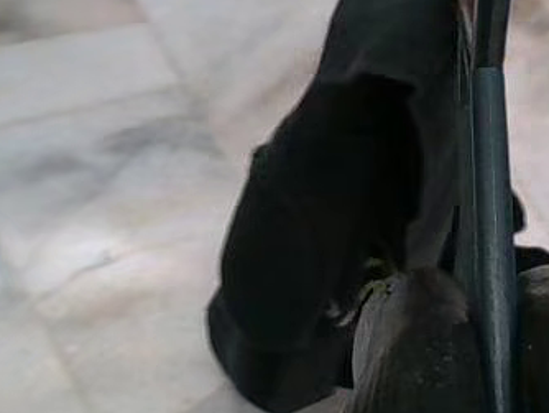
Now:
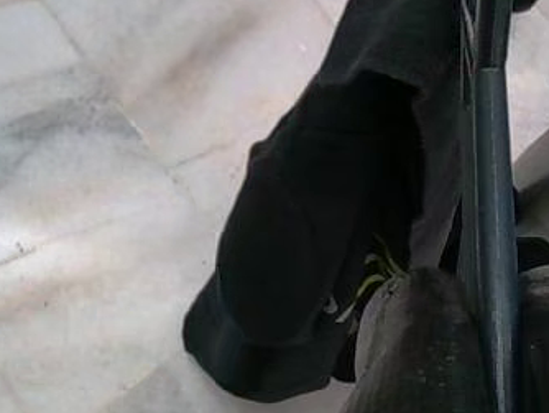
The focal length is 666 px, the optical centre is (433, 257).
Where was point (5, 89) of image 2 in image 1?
[108, 105]
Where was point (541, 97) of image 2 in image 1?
out of view
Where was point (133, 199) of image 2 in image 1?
[215, 218]
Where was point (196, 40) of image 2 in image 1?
[288, 67]
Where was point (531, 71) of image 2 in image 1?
out of view
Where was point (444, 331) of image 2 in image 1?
on the gripper
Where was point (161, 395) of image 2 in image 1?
out of view
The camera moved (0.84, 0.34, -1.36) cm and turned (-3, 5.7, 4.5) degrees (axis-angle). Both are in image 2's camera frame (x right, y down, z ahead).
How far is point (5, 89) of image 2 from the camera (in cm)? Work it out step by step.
Match in image 1: (108, 105)
Lens distortion: small
With the camera's turn undone = (108, 105) rotated by (3, -5.7, -4.5) degrees = (3, 89)
Disparity in x = 3 - 5 = -2 px, too small to triangulate
Depth ~ 81.9 cm
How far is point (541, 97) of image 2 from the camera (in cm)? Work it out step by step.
Match in image 1: out of view, so can't triangulate
Depth ~ 104.3 cm
